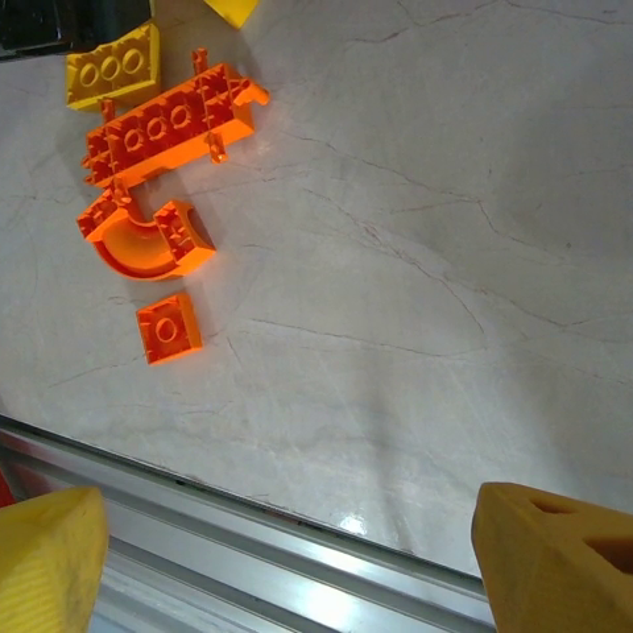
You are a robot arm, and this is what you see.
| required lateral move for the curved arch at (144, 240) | left |
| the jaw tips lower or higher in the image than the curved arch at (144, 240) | lower |
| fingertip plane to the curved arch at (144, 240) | 22cm |
